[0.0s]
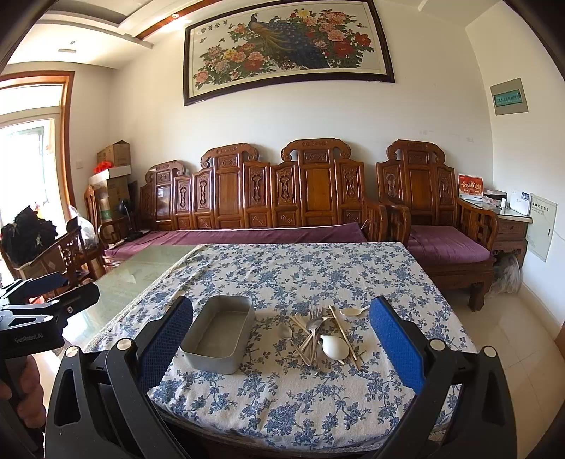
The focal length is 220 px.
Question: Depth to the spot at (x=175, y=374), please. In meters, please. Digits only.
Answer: 0.350

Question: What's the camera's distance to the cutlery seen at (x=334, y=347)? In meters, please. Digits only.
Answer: 0.388

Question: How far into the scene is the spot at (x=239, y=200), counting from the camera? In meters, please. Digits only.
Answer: 1.684

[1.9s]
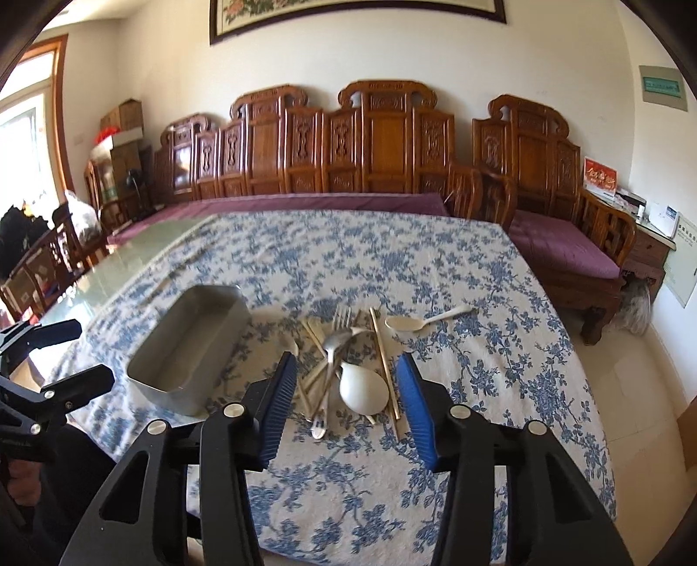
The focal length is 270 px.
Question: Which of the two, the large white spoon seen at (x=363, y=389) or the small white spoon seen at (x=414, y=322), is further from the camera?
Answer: small white spoon

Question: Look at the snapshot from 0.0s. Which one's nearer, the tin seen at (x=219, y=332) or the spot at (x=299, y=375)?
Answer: spot at (x=299, y=375)

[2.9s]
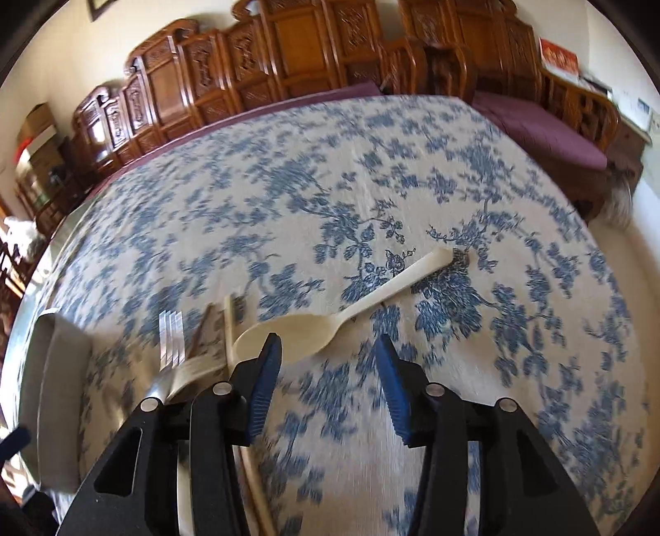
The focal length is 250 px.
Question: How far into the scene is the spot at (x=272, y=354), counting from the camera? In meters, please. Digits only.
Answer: 0.101

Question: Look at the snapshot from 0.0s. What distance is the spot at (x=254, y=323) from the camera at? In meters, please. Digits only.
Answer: 0.512

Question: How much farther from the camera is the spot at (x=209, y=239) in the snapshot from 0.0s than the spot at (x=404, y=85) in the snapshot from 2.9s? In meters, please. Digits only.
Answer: 0.935

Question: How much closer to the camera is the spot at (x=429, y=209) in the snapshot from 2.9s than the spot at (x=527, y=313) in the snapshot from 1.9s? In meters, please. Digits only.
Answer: 0.193

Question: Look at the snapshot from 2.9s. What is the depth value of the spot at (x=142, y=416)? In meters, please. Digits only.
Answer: 0.055

